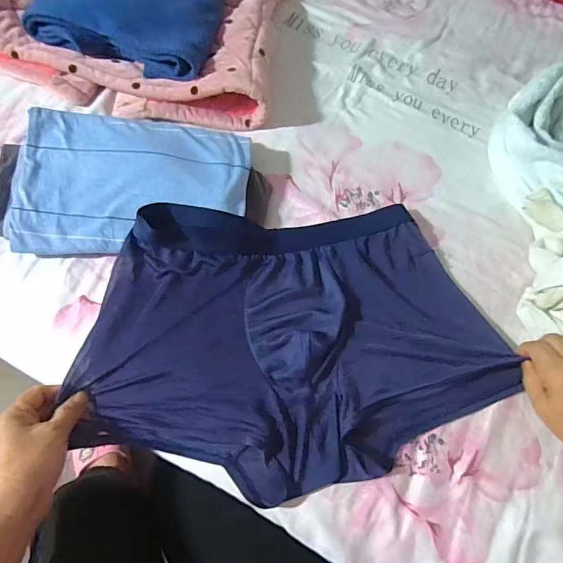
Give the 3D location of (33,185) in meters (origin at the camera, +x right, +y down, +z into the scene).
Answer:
(-0.262, -0.101, 0.471)

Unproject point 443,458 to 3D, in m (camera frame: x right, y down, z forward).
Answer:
(0.152, 0.167, 0.403)

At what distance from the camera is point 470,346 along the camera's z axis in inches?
17.57

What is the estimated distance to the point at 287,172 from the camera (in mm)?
548

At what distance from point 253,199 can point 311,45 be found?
31.7 cm

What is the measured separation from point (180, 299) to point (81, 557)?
0.804 ft

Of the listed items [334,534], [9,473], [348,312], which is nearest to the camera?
[9,473]

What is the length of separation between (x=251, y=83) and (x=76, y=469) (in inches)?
27.65

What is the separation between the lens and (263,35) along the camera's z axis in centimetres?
58.5

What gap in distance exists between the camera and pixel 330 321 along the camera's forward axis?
45.0 centimetres

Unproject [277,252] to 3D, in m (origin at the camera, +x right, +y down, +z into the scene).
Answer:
(-0.004, -0.032, 0.492)

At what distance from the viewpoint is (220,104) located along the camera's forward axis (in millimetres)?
570

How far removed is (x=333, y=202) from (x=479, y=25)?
18.22 inches

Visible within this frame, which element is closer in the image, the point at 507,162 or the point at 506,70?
the point at 507,162

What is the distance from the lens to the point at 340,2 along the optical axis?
73.1 centimetres

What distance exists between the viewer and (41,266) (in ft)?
1.555

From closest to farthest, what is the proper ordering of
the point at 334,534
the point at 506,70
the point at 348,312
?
the point at 334,534 → the point at 348,312 → the point at 506,70

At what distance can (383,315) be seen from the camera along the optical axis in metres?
0.464

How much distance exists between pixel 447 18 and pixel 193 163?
0.537 metres

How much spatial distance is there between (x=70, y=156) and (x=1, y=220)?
0.098m

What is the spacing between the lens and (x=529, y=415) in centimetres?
42.5

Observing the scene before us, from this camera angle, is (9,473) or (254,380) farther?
(254,380)
